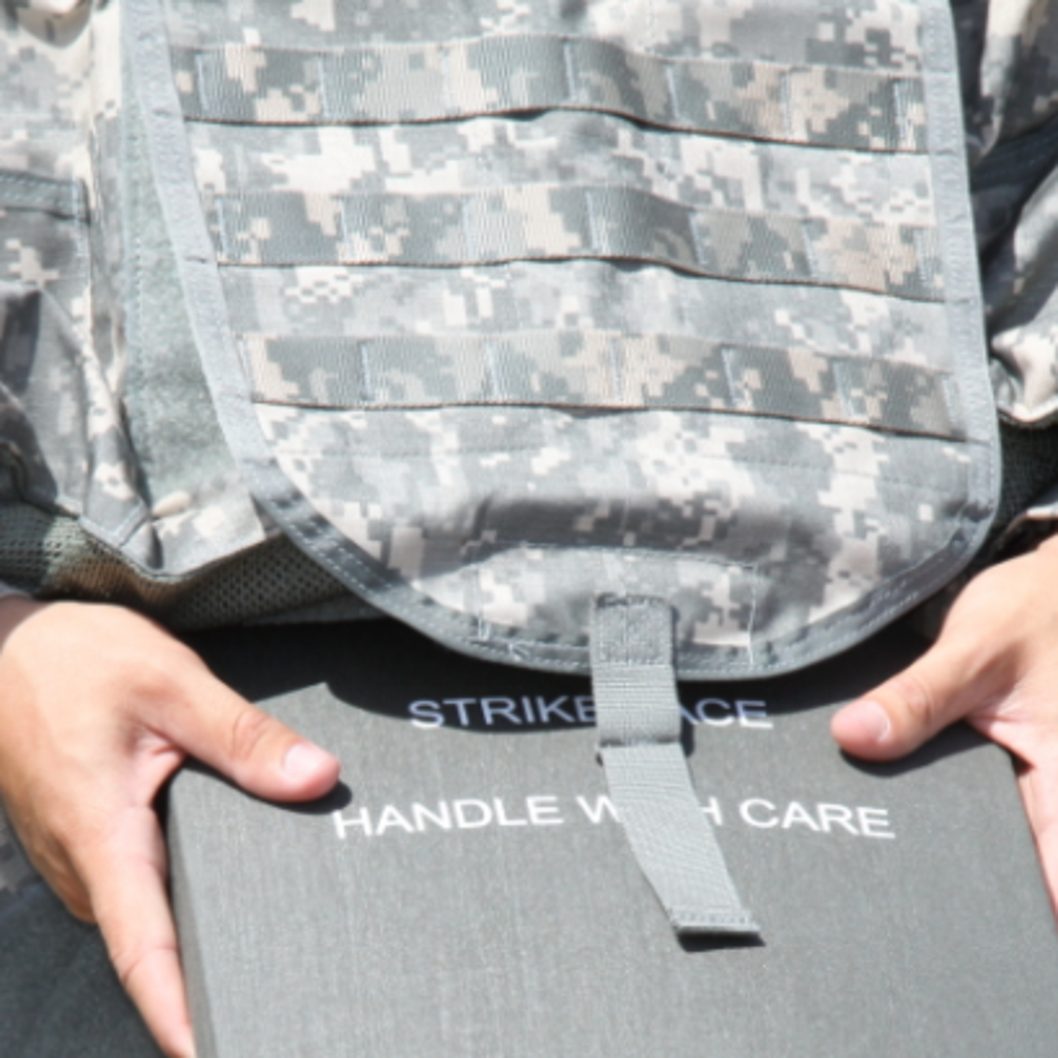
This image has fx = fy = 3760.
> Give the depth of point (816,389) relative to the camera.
roughly 113.0 cm
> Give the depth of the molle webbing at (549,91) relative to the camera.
roughly 113.1 cm
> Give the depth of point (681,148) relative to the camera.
roughly 114.4 cm
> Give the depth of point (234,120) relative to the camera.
roughly 112.3 cm
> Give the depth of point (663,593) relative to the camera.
roughly 109.3 cm
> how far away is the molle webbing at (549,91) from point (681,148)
roughly 4.5 cm
